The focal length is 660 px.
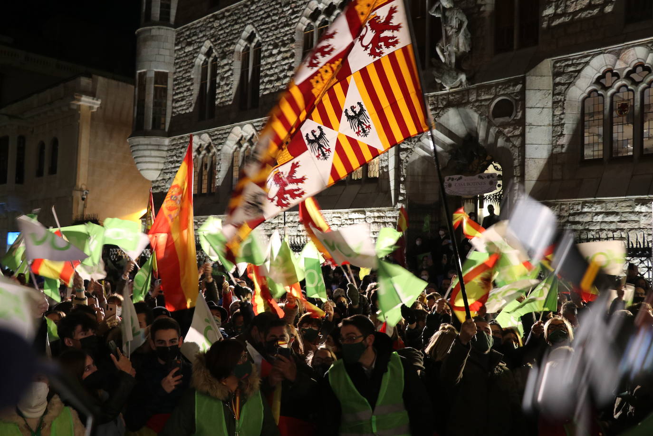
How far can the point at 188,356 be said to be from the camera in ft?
14.6

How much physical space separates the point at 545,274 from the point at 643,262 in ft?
11.8

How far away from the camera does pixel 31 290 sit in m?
2.70

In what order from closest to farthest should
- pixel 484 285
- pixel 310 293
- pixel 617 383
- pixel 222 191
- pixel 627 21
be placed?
pixel 617 383, pixel 484 285, pixel 310 293, pixel 627 21, pixel 222 191

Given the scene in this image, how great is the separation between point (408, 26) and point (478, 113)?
8885 millimetres

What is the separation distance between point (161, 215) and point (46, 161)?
23.3 m

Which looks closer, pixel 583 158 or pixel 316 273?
pixel 316 273

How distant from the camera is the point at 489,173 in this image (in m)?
12.7

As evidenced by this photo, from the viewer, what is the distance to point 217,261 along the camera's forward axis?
1432cm

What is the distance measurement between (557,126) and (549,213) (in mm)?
1863

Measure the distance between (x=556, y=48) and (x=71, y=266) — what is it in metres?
9.44

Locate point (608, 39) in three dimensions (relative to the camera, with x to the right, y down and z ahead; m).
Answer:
(4.96, -3.15, 11.61)

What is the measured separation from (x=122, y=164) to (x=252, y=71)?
33.4 feet

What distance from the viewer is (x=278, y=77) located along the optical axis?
62.0 feet

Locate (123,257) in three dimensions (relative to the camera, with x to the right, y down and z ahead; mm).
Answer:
(-5520, 1081, 17938)

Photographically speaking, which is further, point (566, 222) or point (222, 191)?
point (222, 191)

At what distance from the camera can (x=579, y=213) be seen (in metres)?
11.8

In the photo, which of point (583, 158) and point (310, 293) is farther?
point (583, 158)

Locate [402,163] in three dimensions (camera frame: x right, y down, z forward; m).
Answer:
(1.74, -1.25, 15.11)

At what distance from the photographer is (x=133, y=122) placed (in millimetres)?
23844

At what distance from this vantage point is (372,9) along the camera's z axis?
5227 millimetres

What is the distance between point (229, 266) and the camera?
321 inches

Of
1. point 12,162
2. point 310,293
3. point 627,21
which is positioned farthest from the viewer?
point 12,162
